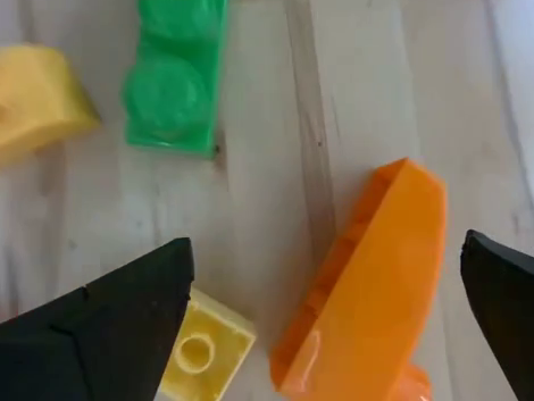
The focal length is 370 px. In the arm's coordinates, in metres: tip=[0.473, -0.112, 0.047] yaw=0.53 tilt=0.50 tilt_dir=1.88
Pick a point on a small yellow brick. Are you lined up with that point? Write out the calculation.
Small yellow brick: pixel (200, 352)
Going straight down, the gripper lands at: (306, 251)
Error right in the picture: about -0.042 m
Error up in the picture: about -0.037 m
Picture right, in the arm's axes = (cos(yaw), sin(yaw)) = (cos(0.53), sin(0.53)) = (0.863, 0.506)
Picture up, in the arm's axes = (-sin(yaw), cos(yaw)) = (-0.506, 0.863)
Move = error right * picture right + error up * picture up = -0.042 * (0.863, 0.506) + (-0.037) * (-0.506, 0.863) = (-0.018, -0.053) m
Target = tip + move = (0.473, -0.112) + (-0.018, -0.053) = (0.455, -0.165) m
Distance to move = sqrt((-0.018)^2 + (-0.053)^2) = 0.056 m
Lined up (within 0.02 m)? 0.056 >= 0.02, so no
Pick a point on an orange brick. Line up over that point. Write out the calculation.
Orange brick: pixel (368, 284)
Going straight down, the gripper lands at: (306, 251)
Error right in the picture: about 0.018 m
Error up in the picture: about -0.012 m
Picture right, in the arm's axes = (cos(yaw), sin(yaw)) = (cos(0.53), sin(0.53)) = (0.863, 0.506)
Picture up, in the arm's axes = (-sin(yaw), cos(yaw)) = (-0.506, 0.863)
Move = error right * picture right + error up * picture up = 0.018 * (0.863, 0.506) + (-0.012) * (-0.506, 0.863) = (0.022, -0.001) m
Target = tip + move = (0.473, -0.112) + (0.022, -0.001) = (0.495, -0.113) m
Distance to move = sqrt(0.022^2 + (-0.001)^2) = 0.022 m
Lined up already (within 0.02 m)? 0.022 >= 0.02, so no
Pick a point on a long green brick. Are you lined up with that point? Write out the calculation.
Long green brick: pixel (173, 80)
Going straight down, the gripper lands at: (306, 251)
Error right in the picture: about -0.053 m
Error up in the picture: about 0.059 m
Picture right, in the arm's axes = (cos(yaw), sin(yaw)) = (cos(0.53), sin(0.53)) = (0.863, 0.506)
Picture up, in the arm's axes = (-sin(yaw), cos(yaw)) = (-0.506, 0.863)
Move = error right * picture right + error up * picture up = -0.053 * (0.863, 0.506) + 0.059 * (-0.506, 0.863) = (-0.076, 0.024) m
Target = tip + move = (0.473, -0.112) + (-0.076, 0.024) = (0.397, -0.088) m
Distance to move = sqrt((-0.076)^2 + 0.024^2) = 0.080 m
Lined up (within 0.02 m)? 0.080 >= 0.02, so no
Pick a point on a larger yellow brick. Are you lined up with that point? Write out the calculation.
Larger yellow brick: pixel (5, 100)
Going straight down, the gripper lands at: (306, 251)
Error right in the picture: about -0.114 m
Error up in the picture: about 0.054 m
Picture right, in the arm's axes = (cos(yaw), sin(yaw)) = (cos(0.53), sin(0.53)) = (0.863, 0.506)
Picture up, in the arm's axes = (-sin(yaw), cos(yaw)) = (-0.506, 0.863)
Move = error right * picture right + error up * picture up = -0.114 * (0.863, 0.506) + 0.054 * (-0.506, 0.863) = (-0.126, -0.011) m
Target = tip + move = (0.473, -0.112) + (-0.126, -0.011) = (0.347, -0.123) m
Distance to move = sqrt((-0.126)^2 + (-0.011)^2) = 0.126 m
Lined up (within 0.02 m)? 0.126 >= 0.02, so no
